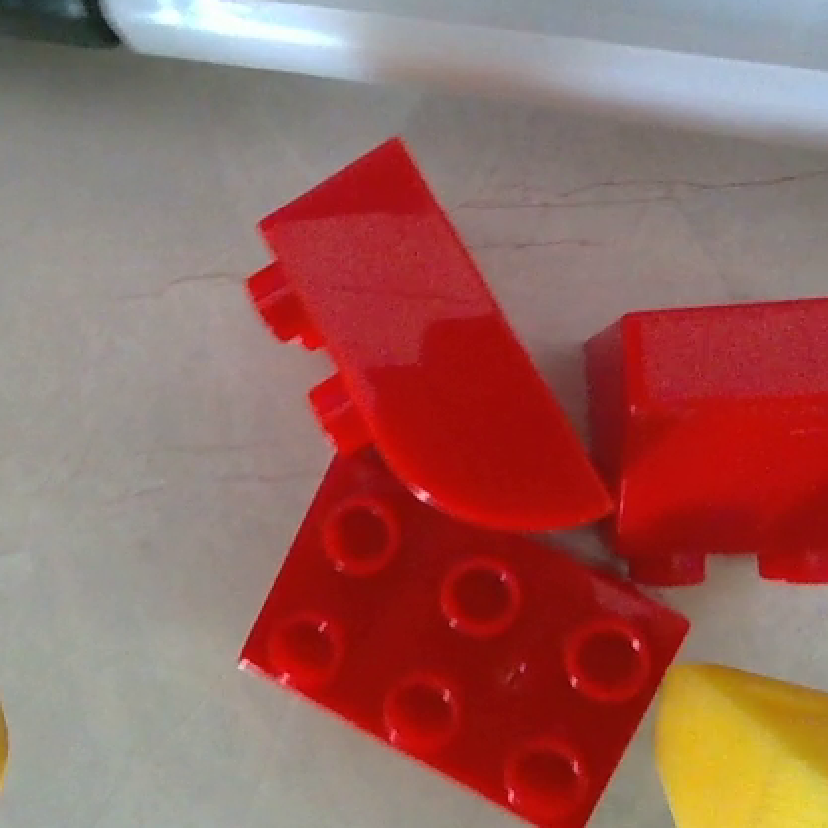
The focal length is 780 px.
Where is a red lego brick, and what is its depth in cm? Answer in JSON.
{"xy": [501, 660], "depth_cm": 9.6}
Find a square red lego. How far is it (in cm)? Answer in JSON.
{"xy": [769, 429], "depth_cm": 8.1}
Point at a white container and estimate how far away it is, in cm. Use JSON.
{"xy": [801, 38], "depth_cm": 7.4}
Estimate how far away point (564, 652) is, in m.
0.093
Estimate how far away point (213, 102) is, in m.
0.124
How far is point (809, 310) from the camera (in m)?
0.079
